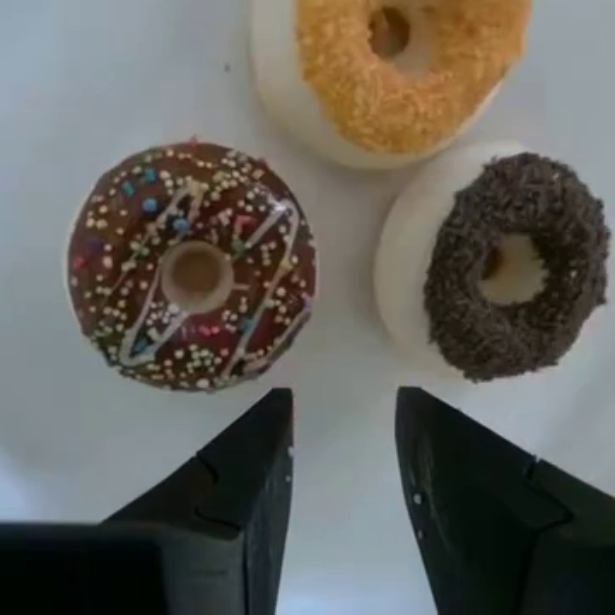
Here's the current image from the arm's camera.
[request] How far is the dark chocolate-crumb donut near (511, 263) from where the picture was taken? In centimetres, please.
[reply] 11cm
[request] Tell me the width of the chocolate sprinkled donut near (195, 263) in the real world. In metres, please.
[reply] 0.04m
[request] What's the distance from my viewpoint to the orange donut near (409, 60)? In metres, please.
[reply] 0.09m
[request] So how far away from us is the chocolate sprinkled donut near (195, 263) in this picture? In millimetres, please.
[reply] 92mm
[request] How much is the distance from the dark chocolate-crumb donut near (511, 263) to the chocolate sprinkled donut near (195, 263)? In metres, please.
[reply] 0.07m
